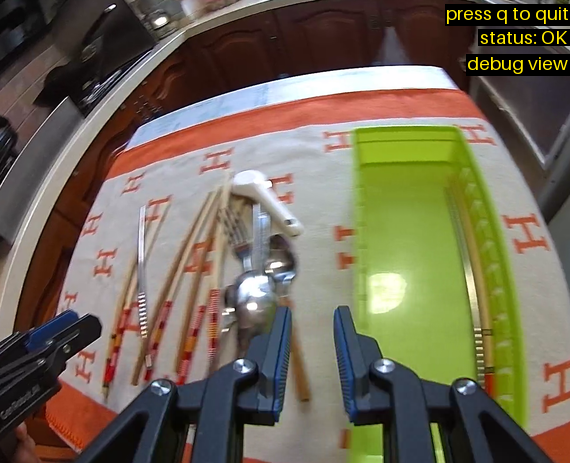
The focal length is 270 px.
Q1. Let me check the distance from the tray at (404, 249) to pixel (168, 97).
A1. roughly 88.2 cm

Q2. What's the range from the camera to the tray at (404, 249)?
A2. roughly 22.1 cm

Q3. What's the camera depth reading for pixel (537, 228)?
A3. roughly 18.5 cm

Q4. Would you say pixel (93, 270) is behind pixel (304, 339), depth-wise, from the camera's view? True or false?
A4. true

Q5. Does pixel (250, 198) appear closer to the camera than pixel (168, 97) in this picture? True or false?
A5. true

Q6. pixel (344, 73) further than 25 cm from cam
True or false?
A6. true

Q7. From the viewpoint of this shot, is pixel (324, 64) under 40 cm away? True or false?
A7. false

